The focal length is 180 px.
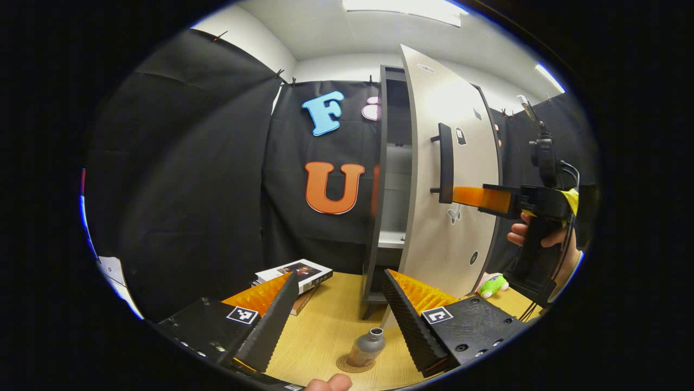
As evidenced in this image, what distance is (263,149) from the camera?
0.860 metres

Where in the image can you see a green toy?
[492,283]

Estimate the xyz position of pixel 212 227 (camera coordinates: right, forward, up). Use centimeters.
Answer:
(-60.9, 61.1, -16.1)

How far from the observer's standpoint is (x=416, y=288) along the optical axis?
108 millimetres

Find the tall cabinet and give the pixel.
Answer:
(388, 163)

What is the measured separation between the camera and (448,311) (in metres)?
0.062

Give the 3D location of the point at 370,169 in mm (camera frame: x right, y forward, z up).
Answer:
(126, 854, 157)

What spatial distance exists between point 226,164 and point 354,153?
64.6cm

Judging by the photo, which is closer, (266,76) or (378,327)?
(378,327)

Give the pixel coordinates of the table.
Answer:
[320, 336]

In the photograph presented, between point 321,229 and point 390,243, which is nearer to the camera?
point 390,243

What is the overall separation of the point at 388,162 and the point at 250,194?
0.698m

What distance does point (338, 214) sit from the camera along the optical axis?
0.853m

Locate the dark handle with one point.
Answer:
[445, 163]

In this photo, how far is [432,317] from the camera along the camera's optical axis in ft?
0.201

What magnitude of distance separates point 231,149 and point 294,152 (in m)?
0.347

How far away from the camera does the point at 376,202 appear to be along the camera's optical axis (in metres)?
0.437

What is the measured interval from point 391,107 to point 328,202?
60.4 centimetres

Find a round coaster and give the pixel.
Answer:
(347,365)

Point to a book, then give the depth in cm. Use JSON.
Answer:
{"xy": [308, 269], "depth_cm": 60.3}

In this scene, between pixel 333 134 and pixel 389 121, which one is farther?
pixel 333 134

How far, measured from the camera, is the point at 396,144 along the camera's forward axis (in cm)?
66.2

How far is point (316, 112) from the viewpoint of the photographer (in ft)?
2.973
